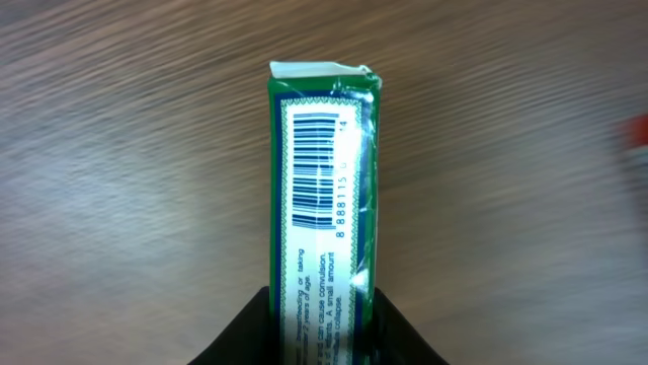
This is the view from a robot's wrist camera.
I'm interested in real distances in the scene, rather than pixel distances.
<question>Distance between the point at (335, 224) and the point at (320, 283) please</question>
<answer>0.014 m</answer>
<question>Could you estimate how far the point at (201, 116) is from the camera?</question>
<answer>0.118 m</answer>
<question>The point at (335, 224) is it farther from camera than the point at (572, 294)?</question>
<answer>No</answer>
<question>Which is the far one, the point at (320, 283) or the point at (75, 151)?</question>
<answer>The point at (75, 151)</answer>
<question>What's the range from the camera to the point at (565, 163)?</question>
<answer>0.114 m</answer>
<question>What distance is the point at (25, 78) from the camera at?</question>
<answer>0.119 m</answer>
